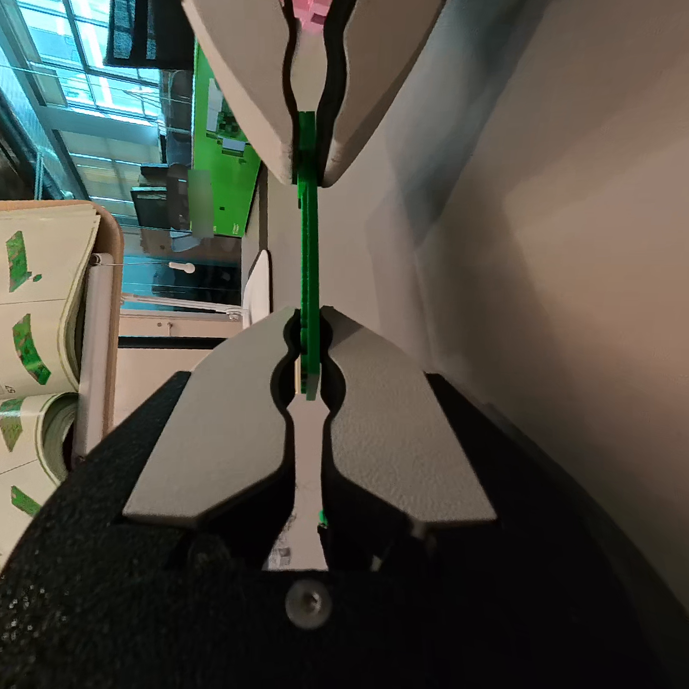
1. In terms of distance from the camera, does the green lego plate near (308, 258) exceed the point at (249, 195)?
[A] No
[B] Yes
A
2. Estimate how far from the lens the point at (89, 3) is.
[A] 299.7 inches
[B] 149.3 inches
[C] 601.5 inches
B
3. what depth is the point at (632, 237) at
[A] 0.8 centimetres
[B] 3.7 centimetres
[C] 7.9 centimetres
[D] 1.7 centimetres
C
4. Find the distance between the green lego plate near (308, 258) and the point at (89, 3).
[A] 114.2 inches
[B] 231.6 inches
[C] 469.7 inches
B
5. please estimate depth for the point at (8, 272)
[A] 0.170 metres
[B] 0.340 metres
B
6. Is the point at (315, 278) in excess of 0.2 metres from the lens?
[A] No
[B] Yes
A
